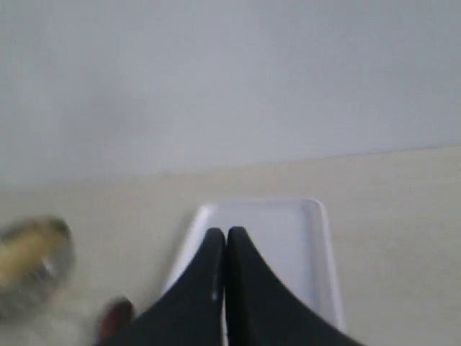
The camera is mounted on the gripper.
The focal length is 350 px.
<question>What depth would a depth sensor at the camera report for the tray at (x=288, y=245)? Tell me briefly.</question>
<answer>471 millimeters from the camera.</answer>
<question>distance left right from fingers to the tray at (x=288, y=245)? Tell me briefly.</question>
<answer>Estimate: 83 millimeters right.</answer>
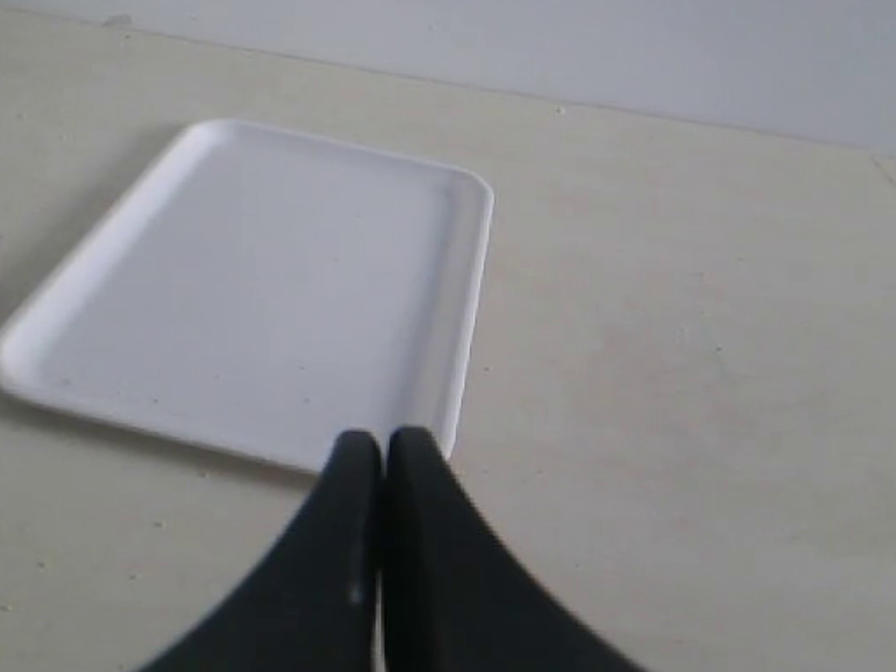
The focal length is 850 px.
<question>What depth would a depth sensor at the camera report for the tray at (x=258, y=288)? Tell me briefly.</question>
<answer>426 millimeters from the camera.</answer>
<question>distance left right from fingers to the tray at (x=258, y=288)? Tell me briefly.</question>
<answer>Estimate: 62 millimeters left.</answer>
